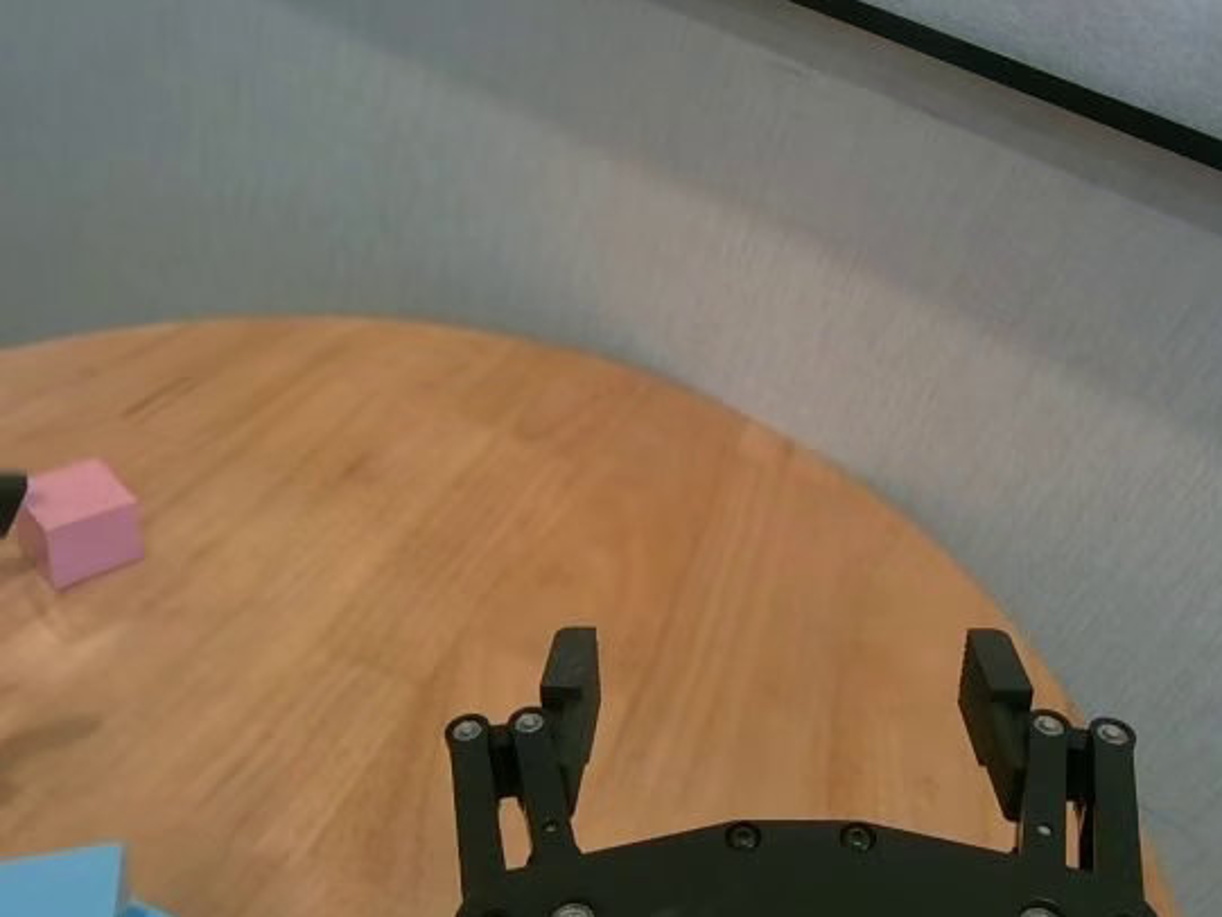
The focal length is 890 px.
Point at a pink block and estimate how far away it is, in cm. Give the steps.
Pixel: (82, 522)
Endpoints: (58, 468), (97, 574)
Size in pixels = √((97 − 58)² + (574 − 468)²) = 113 px
Physical size ≈ 4.3 cm
Depth = focal length × physical size / size in pixels = 890 × 4.3 / 113 = 33.9 cm
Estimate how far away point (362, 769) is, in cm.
30.5
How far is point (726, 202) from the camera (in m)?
0.523
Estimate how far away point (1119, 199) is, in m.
0.428
